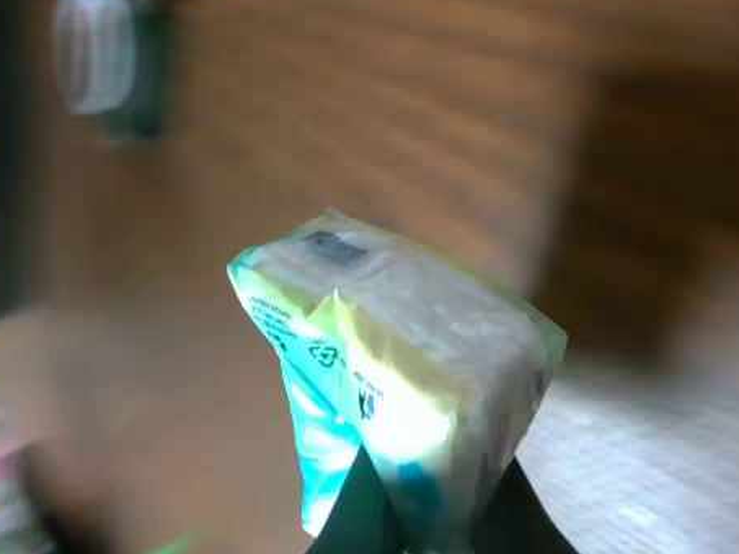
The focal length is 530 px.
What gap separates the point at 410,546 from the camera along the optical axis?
0.07 metres

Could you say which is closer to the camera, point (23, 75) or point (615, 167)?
point (615, 167)

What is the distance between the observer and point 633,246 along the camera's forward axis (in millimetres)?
120

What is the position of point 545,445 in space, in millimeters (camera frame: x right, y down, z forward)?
(50, 48, 145)

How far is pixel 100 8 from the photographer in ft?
0.76

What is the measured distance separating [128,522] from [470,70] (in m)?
0.37

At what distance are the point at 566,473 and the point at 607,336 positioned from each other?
0.138ft

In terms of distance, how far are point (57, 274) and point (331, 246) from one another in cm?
35.0

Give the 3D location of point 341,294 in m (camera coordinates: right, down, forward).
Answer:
(-0.004, 0.003, 0.087)

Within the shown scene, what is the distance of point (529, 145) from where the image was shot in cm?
13.5

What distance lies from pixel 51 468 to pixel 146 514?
17.5 centimetres

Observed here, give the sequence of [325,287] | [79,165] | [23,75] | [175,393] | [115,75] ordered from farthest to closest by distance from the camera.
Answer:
[23,75], [79,165], [175,393], [115,75], [325,287]

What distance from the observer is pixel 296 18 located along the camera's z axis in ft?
0.61

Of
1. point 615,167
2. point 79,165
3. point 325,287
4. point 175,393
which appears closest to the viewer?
point 325,287

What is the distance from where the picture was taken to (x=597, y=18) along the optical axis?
118 mm

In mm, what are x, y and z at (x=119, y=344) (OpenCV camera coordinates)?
(-149, 41, 332)

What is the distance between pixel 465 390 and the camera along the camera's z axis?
0.07 metres

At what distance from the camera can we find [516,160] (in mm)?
138

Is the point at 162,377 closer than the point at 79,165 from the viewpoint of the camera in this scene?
Yes

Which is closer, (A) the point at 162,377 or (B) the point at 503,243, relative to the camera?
(B) the point at 503,243

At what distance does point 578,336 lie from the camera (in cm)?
13.3

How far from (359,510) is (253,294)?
0.04 meters

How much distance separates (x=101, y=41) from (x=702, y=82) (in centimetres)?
23.4
